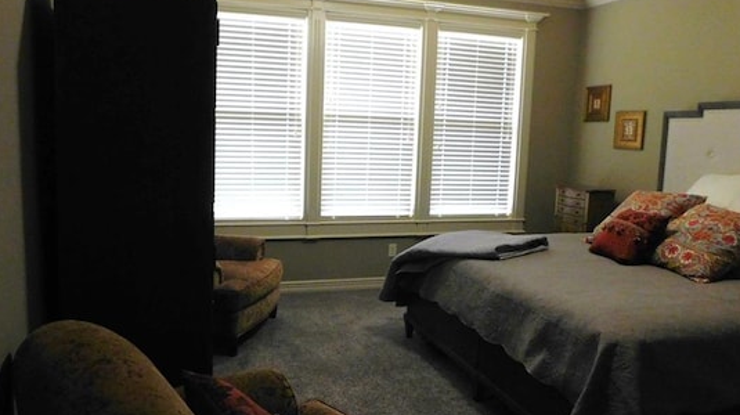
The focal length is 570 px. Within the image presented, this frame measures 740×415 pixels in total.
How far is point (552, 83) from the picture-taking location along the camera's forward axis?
5.23 metres

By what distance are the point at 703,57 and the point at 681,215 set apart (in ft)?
4.93

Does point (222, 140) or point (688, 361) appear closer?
point (688, 361)

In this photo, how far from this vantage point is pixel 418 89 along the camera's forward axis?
4788mm

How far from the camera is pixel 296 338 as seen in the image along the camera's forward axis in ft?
11.9

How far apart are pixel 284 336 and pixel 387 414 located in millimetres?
1133

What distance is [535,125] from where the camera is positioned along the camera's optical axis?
17.2 ft

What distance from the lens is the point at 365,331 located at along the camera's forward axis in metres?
3.83

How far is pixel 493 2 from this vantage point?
4899mm

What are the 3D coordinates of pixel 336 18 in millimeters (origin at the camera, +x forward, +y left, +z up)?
(4475, 266, 1498)

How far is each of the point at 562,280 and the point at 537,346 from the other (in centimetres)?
44

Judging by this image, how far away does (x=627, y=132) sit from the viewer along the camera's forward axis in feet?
15.5

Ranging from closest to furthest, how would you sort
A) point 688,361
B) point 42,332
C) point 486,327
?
point 42,332 < point 688,361 < point 486,327

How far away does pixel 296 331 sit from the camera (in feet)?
12.4

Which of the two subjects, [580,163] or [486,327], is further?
[580,163]

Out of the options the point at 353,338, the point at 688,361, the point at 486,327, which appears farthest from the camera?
the point at 353,338

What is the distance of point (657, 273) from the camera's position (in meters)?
2.86

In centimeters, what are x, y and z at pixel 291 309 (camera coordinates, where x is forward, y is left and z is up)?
(421, 59, -76)

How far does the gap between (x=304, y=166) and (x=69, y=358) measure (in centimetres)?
359

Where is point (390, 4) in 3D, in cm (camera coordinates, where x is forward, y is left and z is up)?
(458, -16, 164)

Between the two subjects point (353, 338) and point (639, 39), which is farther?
point (639, 39)

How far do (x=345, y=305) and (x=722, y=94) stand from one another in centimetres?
303

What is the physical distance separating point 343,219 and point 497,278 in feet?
7.04
